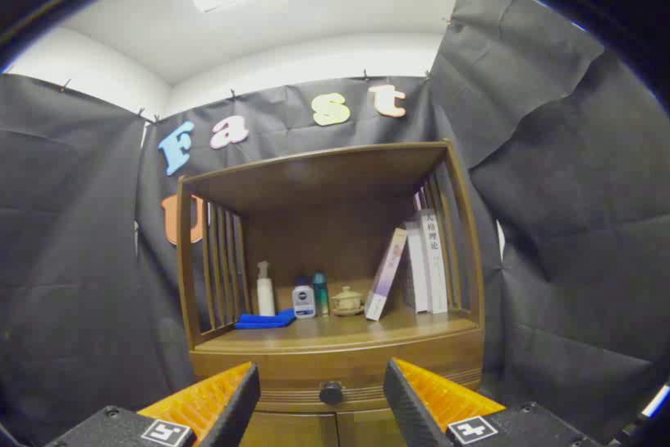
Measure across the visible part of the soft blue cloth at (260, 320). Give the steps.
Real size ≈ 15.7 cm
Endpoints: (235, 323), (295, 316)
Size in pixels = √((295 - 235)² + (323 - 316)²) = 60 px
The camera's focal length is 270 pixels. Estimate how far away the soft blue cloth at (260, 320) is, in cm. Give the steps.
Depth = focal length · real size / size in pixels = 270 · 15.7 / 60 = 70.7 cm
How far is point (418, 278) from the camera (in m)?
0.595
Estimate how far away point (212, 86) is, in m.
1.546
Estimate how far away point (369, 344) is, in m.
0.418
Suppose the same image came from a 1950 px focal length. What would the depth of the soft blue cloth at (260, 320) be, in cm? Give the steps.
Depth = focal length · real size / size in pixels = 1950 · 15.7 / 60 = 510.2 cm
